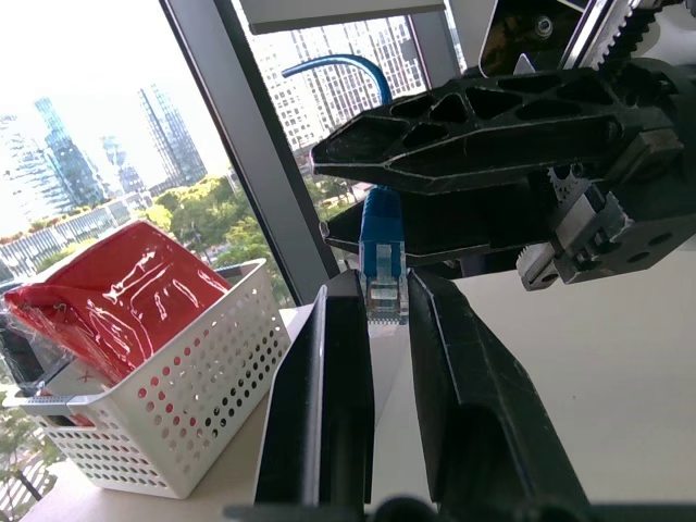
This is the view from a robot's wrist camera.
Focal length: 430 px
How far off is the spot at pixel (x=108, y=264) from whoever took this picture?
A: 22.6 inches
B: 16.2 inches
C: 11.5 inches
B
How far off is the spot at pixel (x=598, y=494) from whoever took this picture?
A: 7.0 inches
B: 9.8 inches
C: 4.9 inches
B
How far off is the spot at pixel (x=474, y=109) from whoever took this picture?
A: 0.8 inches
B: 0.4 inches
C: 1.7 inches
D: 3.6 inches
D
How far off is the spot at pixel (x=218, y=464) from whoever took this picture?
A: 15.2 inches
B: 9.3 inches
A
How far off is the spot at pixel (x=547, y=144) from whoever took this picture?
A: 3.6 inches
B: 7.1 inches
A
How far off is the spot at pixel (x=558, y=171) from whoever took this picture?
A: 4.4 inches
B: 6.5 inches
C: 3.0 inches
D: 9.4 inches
A
